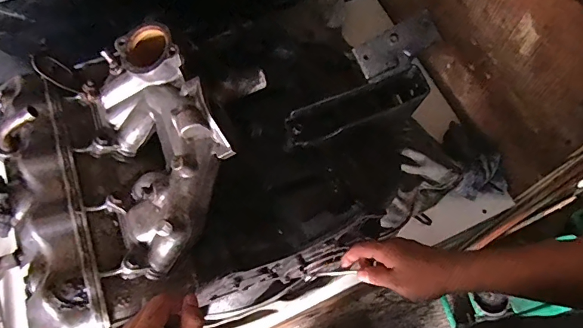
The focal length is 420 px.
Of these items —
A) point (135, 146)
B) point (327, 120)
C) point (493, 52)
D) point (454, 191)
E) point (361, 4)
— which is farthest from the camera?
point (361, 4)

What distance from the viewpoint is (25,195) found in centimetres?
46.5

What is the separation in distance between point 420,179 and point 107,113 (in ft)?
1.61

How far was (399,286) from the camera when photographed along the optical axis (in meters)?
0.46

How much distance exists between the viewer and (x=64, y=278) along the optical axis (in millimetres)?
424

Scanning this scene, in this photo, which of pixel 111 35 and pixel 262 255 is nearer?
pixel 262 255

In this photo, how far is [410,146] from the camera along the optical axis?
0.72 m

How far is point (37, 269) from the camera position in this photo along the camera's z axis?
0.43 meters

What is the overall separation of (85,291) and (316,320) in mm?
977

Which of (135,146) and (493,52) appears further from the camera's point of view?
(493,52)

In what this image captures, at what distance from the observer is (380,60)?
0.54 metres

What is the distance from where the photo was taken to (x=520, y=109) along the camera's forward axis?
0.64 metres

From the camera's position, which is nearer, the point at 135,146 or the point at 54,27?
the point at 135,146

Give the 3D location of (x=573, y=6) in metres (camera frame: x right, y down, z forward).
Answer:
(0.340, -0.190, 0.480)

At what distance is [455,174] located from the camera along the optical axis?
70.2 centimetres

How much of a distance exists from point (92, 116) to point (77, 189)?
0.09m

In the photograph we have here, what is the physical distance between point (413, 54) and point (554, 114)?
0.24 meters

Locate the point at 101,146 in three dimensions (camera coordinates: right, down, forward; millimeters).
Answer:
(-208, -19, 480)

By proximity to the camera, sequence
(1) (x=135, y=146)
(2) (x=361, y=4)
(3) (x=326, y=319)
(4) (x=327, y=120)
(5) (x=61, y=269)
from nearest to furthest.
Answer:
(5) (x=61, y=269) < (1) (x=135, y=146) < (4) (x=327, y=120) < (2) (x=361, y=4) < (3) (x=326, y=319)

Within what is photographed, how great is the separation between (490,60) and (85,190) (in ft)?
1.99

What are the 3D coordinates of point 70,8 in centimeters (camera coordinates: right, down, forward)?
(-34.4, -24.4, 68.0)

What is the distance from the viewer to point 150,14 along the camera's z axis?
72.4cm

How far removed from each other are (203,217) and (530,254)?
0.33m
